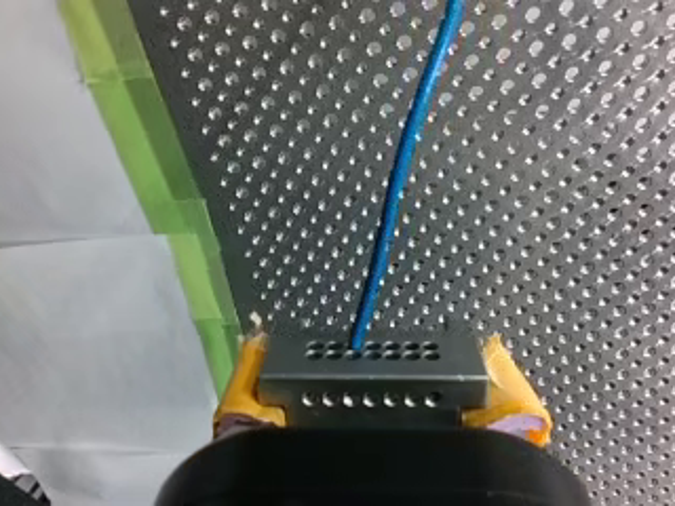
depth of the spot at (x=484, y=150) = 43 centimetres
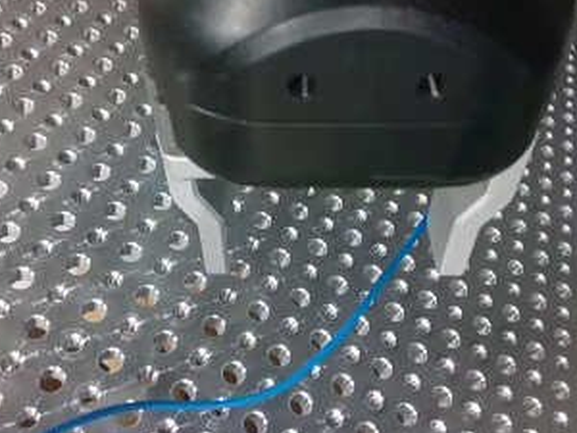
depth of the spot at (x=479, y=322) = 27 centimetres
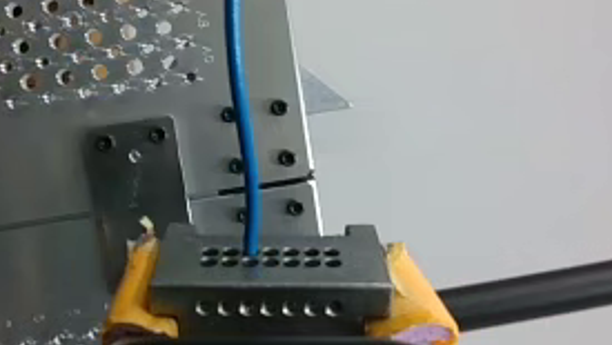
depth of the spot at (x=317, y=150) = 42 centimetres
